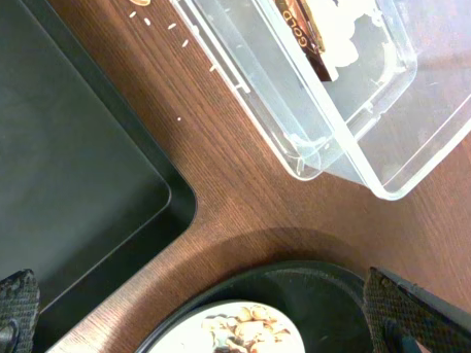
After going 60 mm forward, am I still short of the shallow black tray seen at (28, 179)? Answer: yes
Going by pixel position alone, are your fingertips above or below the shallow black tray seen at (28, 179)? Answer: below
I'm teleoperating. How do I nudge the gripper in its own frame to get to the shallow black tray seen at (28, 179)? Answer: left: 13.0 cm; down: 4.4 cm; forward: 14.8 cm
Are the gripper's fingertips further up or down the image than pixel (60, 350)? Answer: up
